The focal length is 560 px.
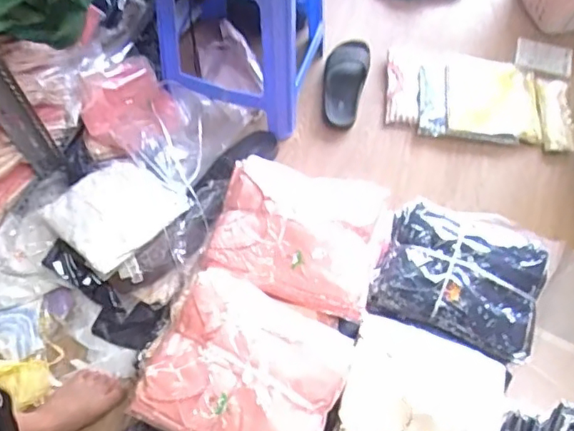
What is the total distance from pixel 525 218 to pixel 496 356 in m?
0.473

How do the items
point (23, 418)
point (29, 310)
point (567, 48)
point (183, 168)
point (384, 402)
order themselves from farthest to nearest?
1. point (567, 48)
2. point (183, 168)
3. point (29, 310)
4. point (23, 418)
5. point (384, 402)

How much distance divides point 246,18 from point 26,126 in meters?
0.657

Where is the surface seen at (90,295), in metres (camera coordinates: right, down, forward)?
(-0.418, 0.169, 1.196)

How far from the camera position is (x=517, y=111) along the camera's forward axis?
145.3 cm

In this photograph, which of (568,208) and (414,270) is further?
(568,208)

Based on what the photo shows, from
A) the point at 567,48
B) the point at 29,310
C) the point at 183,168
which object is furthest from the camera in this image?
the point at 567,48

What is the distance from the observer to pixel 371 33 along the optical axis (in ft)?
5.255

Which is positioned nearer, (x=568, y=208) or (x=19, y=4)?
(x=19, y=4)

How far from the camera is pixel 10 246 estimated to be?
3.867ft

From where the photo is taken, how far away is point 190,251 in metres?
1.207

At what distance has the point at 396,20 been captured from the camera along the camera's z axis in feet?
5.436

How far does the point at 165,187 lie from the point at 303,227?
0.427 metres

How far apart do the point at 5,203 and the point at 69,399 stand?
43.7 centimetres

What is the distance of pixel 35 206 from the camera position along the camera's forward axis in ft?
4.054

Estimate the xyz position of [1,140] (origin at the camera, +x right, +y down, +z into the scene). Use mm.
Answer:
(-553, -145, 1092)

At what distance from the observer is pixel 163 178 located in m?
1.264

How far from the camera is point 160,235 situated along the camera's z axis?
1210mm

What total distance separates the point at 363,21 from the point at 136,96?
0.683m

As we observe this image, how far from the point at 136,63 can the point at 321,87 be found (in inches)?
19.04

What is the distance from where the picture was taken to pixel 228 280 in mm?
913

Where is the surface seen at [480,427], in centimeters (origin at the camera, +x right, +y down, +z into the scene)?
(30.9, 33.9, 90.1)

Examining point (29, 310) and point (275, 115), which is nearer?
point (29, 310)
